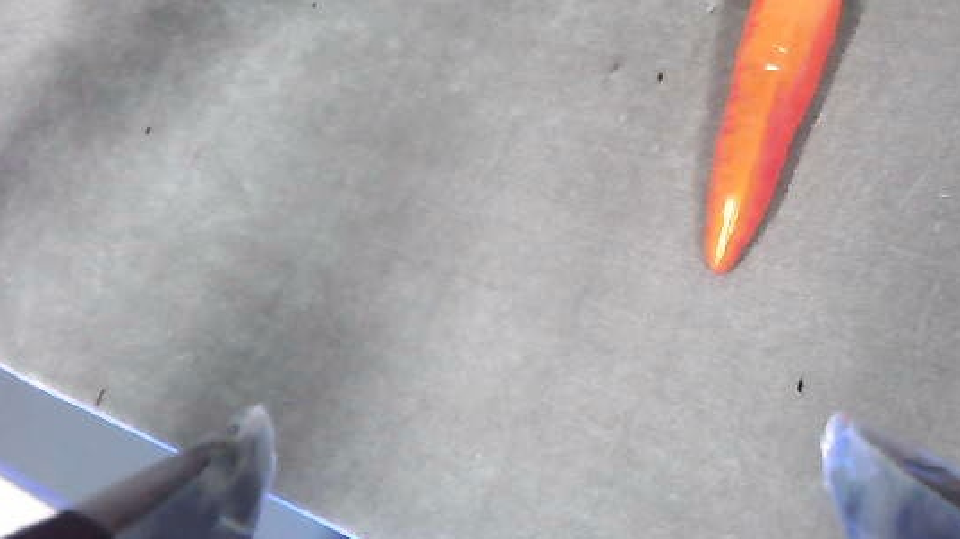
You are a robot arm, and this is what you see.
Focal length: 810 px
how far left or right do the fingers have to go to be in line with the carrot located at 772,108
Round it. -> Looks like 0.09 m right.
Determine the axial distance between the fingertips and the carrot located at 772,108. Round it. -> Estimated 0.23 m.
